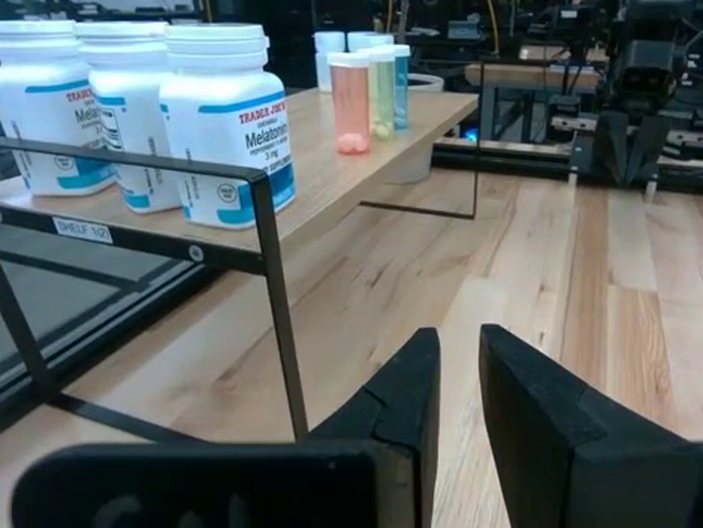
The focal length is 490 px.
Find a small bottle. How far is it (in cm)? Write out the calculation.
Position in the image: (349, 63)
Opposite edges: (348, 54), (350, 152)
Size in pixels = sqrt((350 - 348)**2 + (152 - 54)**2) = 98 px
Physical size ~ 6.1 cm
Distance from the camera = focal length * physical size / size in pixels = 490 * 6.1 / 98 = 30.5 cm
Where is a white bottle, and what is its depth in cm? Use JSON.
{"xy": [39, 91], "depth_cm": 22.7}
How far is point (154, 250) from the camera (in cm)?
21.9
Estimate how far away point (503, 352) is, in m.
0.090
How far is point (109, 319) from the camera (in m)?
0.383
